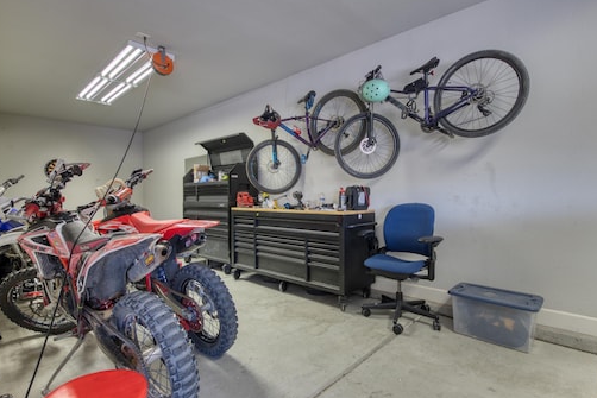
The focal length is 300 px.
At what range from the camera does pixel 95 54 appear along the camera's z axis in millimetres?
3245

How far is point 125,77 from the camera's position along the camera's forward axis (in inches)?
153

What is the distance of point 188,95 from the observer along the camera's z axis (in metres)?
4.76

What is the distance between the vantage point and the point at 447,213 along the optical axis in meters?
2.83

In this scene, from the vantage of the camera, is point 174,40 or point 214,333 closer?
point 214,333

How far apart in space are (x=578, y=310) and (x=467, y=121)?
1676mm

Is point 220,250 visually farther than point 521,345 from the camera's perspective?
Yes

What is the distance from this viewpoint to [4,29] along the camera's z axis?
106 inches

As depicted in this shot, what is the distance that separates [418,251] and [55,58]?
4.50 metres

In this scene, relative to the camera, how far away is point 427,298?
9.55 ft

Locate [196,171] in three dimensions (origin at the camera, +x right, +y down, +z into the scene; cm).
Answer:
(-166, -45, 472)

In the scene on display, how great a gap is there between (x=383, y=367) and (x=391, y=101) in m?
2.31

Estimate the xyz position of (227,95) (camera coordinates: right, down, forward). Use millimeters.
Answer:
(-1180, -1713, 4828)

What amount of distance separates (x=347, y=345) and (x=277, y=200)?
2.29 metres

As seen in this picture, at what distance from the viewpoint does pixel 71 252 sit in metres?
1.49

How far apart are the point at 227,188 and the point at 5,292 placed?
2.47 meters

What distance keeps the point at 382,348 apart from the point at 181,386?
57.5 inches

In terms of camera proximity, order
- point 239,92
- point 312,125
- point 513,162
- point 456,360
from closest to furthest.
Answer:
point 456,360, point 513,162, point 312,125, point 239,92

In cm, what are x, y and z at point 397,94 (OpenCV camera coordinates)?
(102, -108, 309)

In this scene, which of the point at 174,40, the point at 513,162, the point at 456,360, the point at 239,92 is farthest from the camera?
the point at 239,92

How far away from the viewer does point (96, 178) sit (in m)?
6.53

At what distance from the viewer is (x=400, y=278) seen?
246 centimetres

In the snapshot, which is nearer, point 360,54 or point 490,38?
point 490,38
